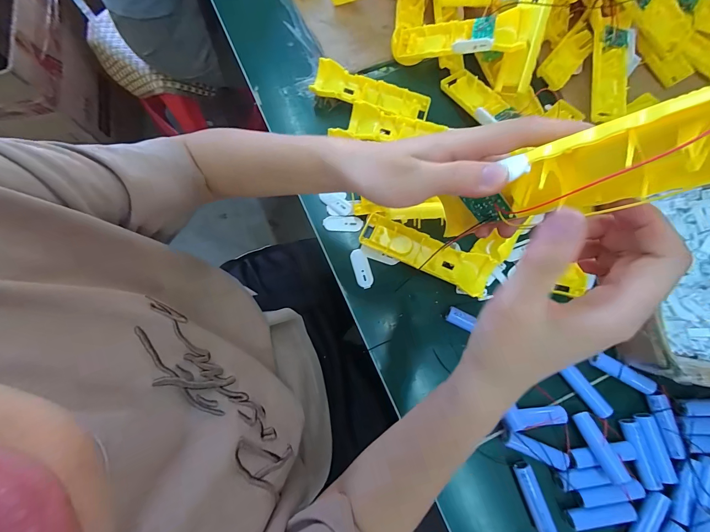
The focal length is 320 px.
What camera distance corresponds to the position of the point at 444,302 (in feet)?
1.26

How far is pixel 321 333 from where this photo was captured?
480 millimetres

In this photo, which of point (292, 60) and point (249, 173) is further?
point (292, 60)

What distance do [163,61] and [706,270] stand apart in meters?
1.03

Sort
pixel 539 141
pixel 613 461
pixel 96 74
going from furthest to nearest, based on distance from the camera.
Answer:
1. pixel 96 74
2. pixel 613 461
3. pixel 539 141

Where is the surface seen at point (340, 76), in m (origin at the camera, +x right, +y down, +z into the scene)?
(-0.020, -0.264, 0.441)

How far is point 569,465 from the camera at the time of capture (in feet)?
1.11

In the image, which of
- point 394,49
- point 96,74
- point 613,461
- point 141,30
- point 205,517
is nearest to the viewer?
point 205,517

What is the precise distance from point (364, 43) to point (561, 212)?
0.46 metres

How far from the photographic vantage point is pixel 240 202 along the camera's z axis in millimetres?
1220

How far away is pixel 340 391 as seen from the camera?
17.74 inches

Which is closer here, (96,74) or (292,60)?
(292,60)

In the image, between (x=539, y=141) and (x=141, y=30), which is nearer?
(x=539, y=141)

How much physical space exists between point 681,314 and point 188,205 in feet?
1.81

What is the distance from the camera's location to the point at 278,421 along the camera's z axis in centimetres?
31.8

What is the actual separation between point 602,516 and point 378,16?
695 millimetres

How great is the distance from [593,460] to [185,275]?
467 millimetres

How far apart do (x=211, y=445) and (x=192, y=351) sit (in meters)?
0.08

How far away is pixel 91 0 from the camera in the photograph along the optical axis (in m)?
1.14

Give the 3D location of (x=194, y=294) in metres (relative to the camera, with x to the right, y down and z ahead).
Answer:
(-0.164, 0.030, 0.325)

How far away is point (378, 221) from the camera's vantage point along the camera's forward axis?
404mm

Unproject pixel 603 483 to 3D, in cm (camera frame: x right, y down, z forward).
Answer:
(25.8, 22.6, 32.9)

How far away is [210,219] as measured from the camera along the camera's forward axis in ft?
3.96
